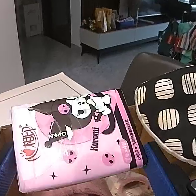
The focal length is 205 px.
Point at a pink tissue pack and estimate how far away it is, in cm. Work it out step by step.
Pixel: (73, 141)
Endpoints: (14, 151), (136, 130)
Apparent size = sqrt((136 - 14)^2 + (151 - 130)^2) = 124 px
Actual size ≈ 6.8 cm
Distance from the camera = focal length * actual size / apparent size = 205 * 6.8 / 124 = 11.2 cm
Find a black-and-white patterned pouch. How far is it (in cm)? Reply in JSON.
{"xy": [186, 117], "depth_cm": 13.6}
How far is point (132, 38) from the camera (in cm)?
260.8
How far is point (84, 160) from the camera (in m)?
0.102
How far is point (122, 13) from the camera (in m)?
2.798
